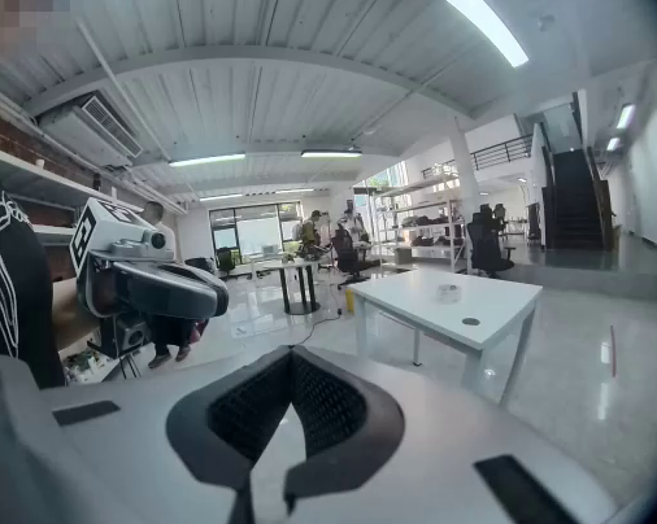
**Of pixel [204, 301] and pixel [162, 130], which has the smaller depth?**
Pixel [204, 301].

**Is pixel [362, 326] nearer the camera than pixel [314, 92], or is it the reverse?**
Pixel [362, 326].

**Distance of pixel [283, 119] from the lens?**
7.9 feet.

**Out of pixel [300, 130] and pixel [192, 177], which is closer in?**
Pixel [300, 130].

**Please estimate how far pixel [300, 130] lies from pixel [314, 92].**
3.0 feet.

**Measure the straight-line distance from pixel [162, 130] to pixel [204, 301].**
10.5 feet.

